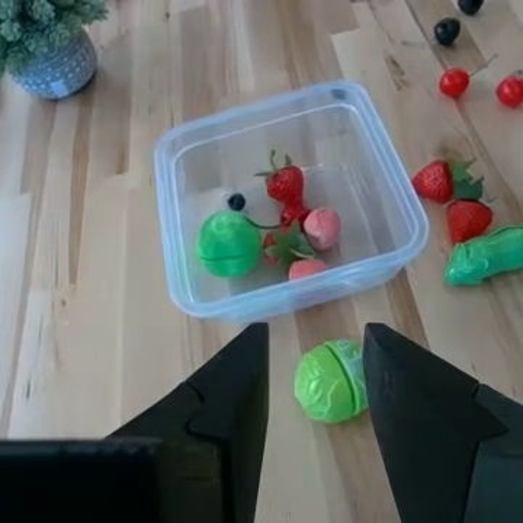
Question: From the camera's angle, does the round bright green toy fruit seen at (329, 375) head right if it's pushed at the strawberry seen at (468, 212)?
Answer: yes

Question: If the strawberry seen at (468, 212) had been mistakenly moved to exactly where the round bright green toy fruit seen at (329, 375) is, which way would it need to go back in the image, left or right?
Answer: right

Question: When carrying the strawberry seen at (468, 212) past obstacles, does the arm need less clearance than with the container seen at (318, 124)?
Answer: yes

